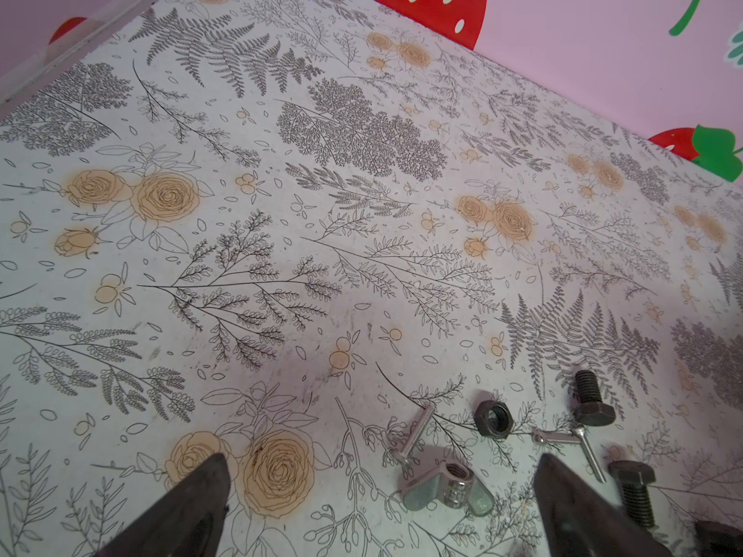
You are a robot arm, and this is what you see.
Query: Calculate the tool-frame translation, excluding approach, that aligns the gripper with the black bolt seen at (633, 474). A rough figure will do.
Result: 16 centimeters to the right and 10 centimeters down
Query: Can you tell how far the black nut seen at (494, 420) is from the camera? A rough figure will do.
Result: About 21 centimeters
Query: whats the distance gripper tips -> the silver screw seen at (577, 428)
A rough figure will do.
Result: About 18 centimeters
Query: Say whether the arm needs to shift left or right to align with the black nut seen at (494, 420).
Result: Right
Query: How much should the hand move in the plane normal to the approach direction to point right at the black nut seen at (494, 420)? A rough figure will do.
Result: 7 centimeters to the right and 8 centimeters down
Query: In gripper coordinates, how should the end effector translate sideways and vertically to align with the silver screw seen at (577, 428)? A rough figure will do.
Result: 13 centimeters to the right and 9 centimeters down
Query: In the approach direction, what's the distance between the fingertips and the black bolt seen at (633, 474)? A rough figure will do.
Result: About 7 centimeters
